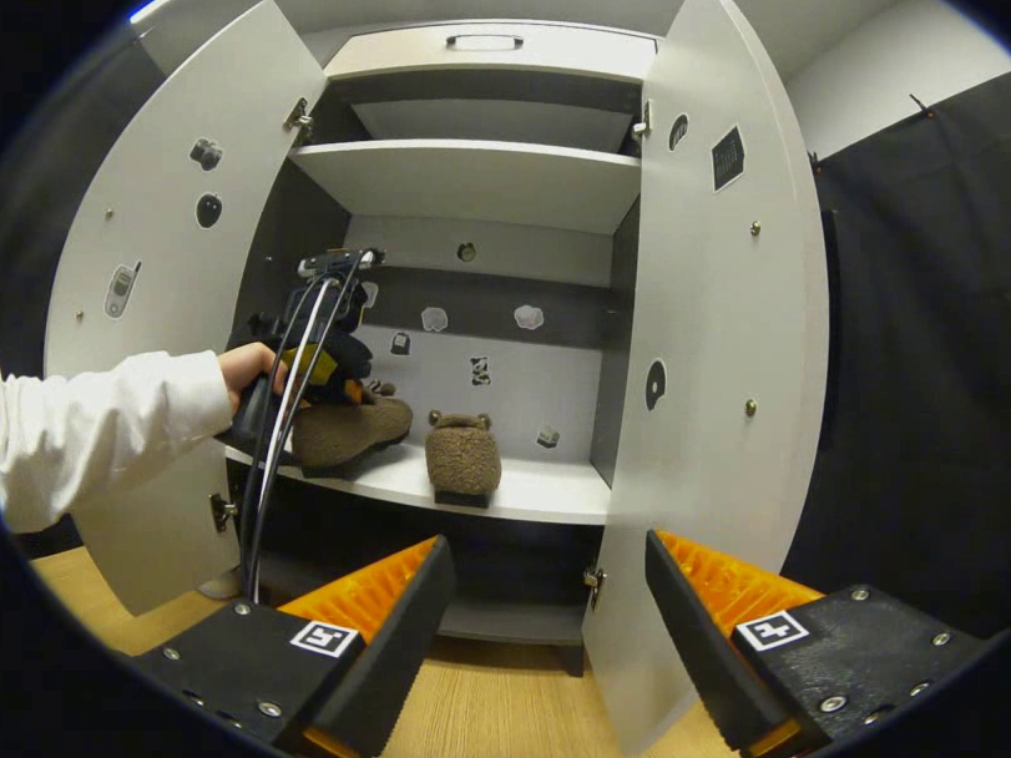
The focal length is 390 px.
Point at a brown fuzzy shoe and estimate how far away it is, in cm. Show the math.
Location: (460, 445)
Endpoints: (426, 456), (500, 461)
Apparent span = sqrt((500 - 426)**2 + (461 - 456)**2) = 74 px
Actual span ~ 7.0 cm
Depth = focal length * actual span / apparent span = 390 * 7.0 / 74 = 36.9 cm
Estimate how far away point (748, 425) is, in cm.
16.2
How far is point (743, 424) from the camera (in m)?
0.166
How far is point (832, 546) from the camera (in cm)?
61.9
